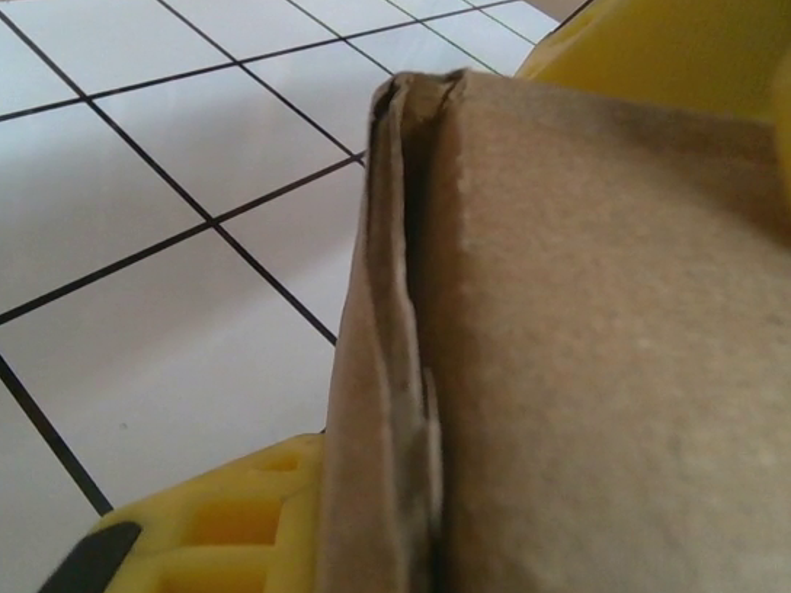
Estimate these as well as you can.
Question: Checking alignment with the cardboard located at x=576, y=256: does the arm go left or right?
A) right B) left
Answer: A

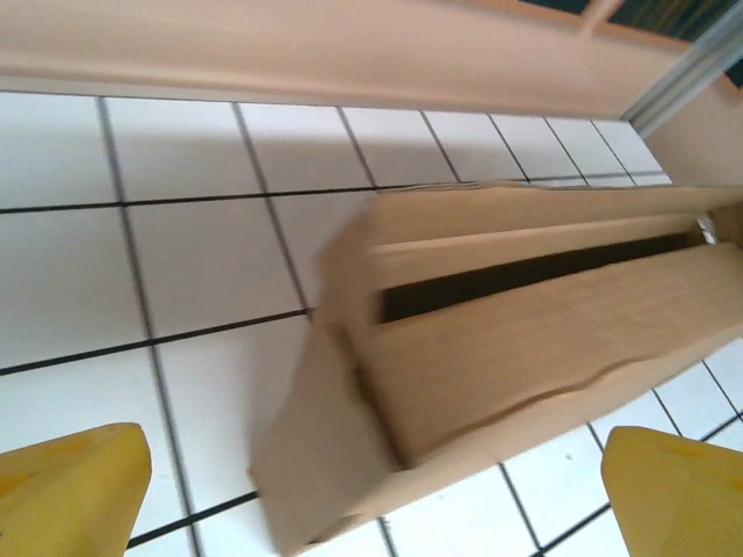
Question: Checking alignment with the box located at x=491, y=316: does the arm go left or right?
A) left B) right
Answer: B

